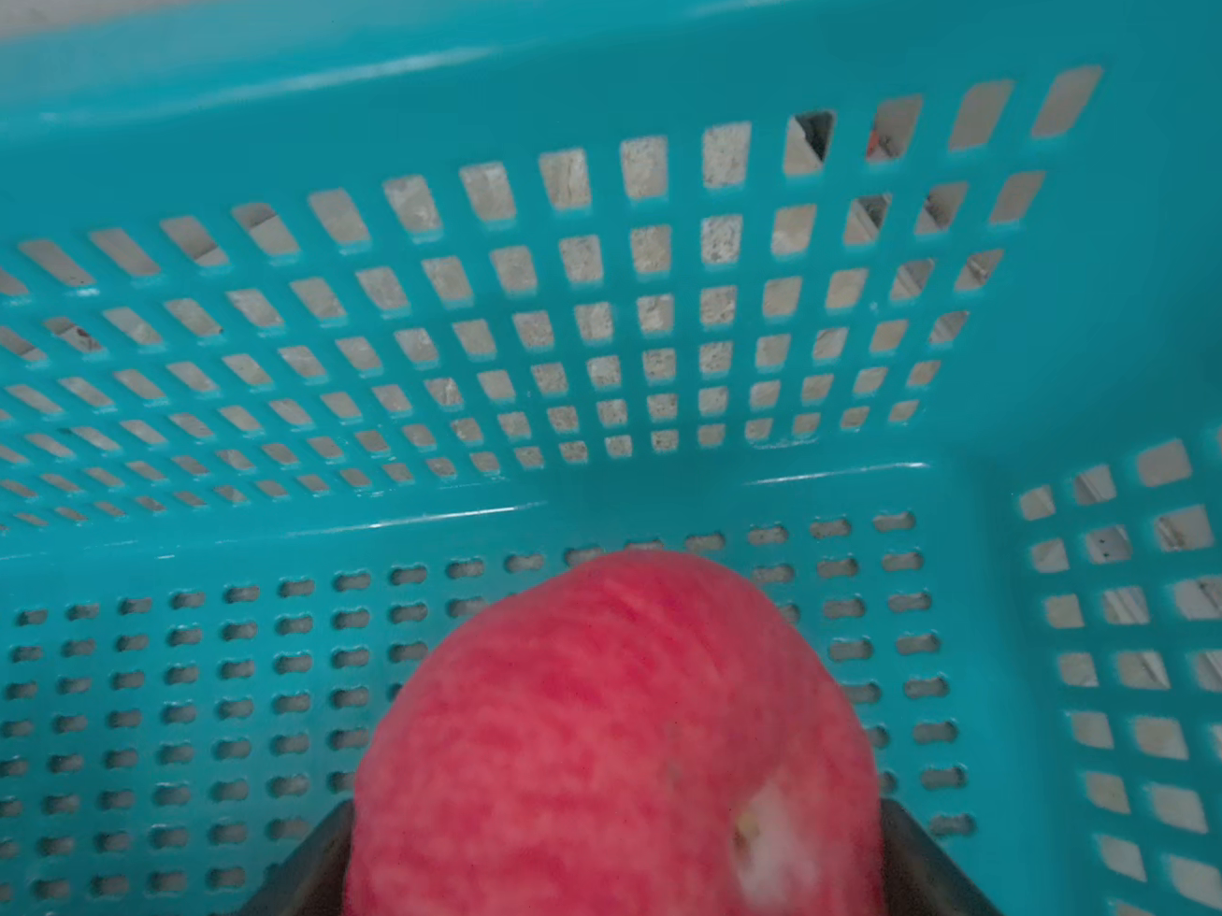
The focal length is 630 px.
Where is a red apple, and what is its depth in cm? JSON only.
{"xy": [615, 765], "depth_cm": 6.7}
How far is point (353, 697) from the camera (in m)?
0.161
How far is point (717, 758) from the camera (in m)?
0.072
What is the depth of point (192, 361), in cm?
11.4
